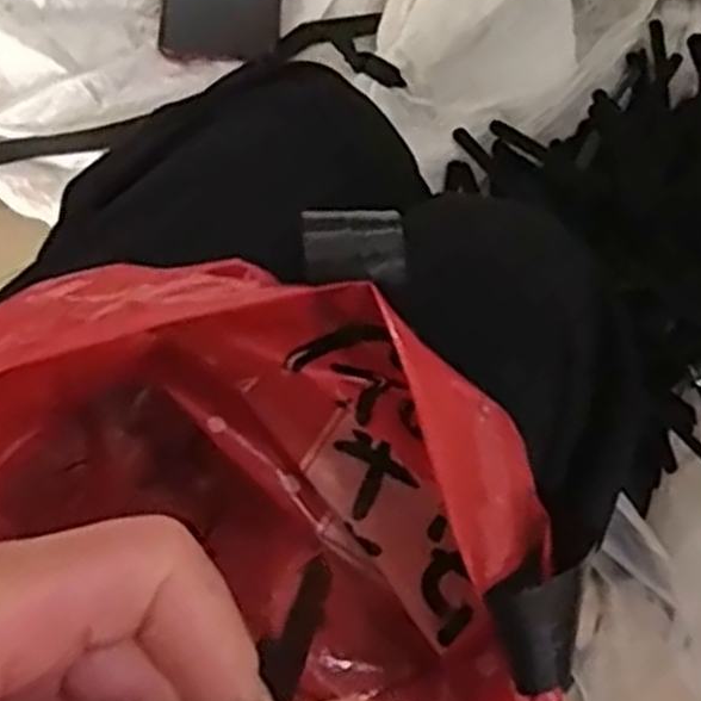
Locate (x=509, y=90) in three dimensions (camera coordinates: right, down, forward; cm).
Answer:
(11.2, -18.3, 64.3)

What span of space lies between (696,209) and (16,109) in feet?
1.50

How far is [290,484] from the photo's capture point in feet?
1.05

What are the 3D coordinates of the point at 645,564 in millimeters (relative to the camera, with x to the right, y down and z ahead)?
(192, 139, 601)

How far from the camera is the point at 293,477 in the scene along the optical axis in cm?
31.9

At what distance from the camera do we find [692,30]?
0.64 m

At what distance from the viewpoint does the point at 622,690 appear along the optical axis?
2.045ft

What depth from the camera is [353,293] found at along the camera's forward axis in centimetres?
26.1

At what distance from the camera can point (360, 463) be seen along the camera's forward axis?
312 millimetres

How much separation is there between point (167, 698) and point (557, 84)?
1.820 feet

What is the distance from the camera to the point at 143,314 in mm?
267

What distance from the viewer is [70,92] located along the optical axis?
24.15 inches

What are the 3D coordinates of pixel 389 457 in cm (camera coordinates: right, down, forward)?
(1.3, 3.5, 31.1)

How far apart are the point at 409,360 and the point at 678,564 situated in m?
0.44

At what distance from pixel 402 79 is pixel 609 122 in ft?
0.52

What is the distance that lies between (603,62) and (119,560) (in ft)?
1.88

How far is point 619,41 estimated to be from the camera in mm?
639
